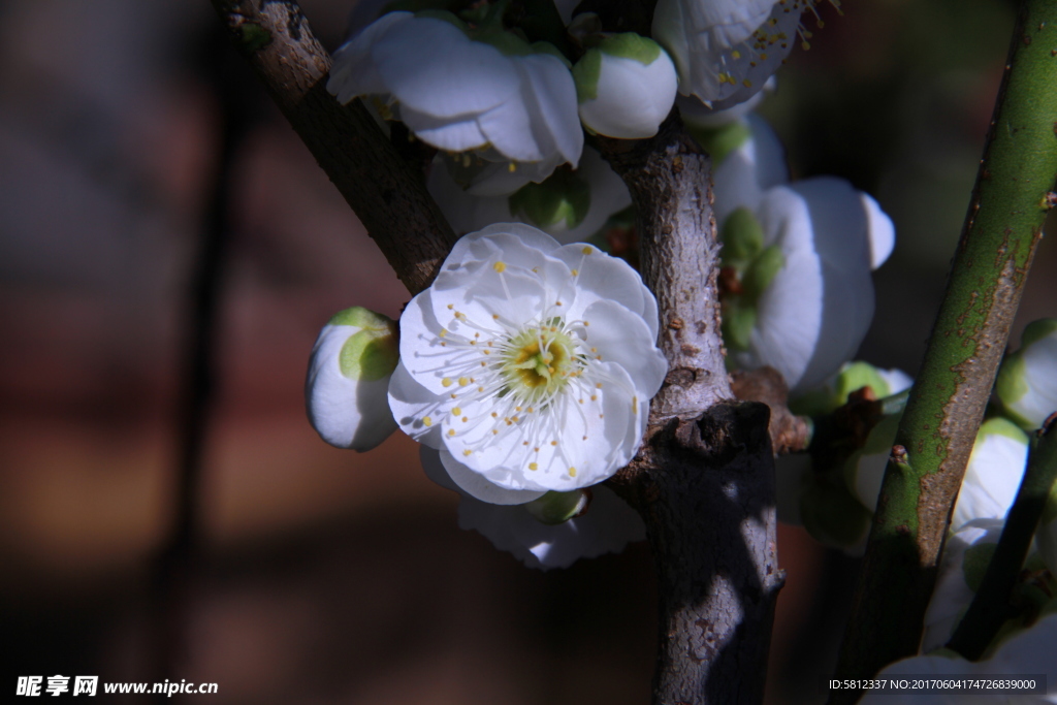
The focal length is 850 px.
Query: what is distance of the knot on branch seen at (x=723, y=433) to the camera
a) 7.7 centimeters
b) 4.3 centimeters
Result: a
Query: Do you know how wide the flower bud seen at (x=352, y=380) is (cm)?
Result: 0.7 centimeters
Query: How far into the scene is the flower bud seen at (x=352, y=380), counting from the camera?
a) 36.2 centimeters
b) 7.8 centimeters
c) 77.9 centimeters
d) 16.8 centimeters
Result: b
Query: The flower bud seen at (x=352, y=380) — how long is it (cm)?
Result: 1.3 centimeters
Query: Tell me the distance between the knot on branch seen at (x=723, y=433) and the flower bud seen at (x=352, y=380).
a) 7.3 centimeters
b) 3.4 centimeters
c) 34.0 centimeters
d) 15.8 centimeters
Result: b
